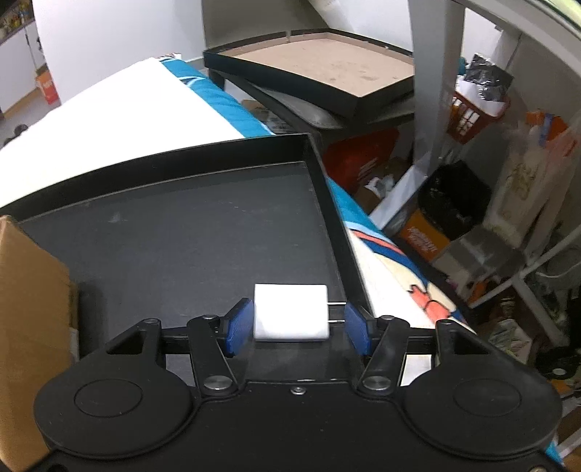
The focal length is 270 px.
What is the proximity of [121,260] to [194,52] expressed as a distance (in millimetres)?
1548

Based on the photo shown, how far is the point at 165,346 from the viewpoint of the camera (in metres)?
0.08

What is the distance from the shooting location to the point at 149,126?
28.4 centimetres

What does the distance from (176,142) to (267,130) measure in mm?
106

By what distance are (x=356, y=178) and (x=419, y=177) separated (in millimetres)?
142

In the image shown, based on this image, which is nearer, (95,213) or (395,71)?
(95,213)

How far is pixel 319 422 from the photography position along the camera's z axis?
4.5 centimetres

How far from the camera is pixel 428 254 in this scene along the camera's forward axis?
2.043ft

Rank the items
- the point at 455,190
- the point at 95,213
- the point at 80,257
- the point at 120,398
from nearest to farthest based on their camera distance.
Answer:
the point at 120,398 → the point at 80,257 → the point at 95,213 → the point at 455,190

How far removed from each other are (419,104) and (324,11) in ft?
1.72

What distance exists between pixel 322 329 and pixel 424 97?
0.969ft

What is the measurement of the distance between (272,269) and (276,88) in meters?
0.31

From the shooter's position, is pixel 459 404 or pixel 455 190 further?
pixel 455 190

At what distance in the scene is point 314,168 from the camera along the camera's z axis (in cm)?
23.1

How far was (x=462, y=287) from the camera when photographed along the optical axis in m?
0.74

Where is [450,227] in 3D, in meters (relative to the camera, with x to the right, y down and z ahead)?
(0.333, -0.029, 0.528)

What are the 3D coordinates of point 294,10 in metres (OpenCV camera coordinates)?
(-0.011, -0.620, 0.537)

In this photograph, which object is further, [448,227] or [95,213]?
[448,227]

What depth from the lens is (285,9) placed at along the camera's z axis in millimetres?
525

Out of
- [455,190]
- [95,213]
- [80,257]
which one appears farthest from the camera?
[455,190]

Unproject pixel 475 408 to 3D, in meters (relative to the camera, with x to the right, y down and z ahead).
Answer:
(0.038, 0.036, 0.040)

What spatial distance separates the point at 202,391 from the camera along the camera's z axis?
0.173 feet

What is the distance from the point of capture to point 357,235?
0.22 metres
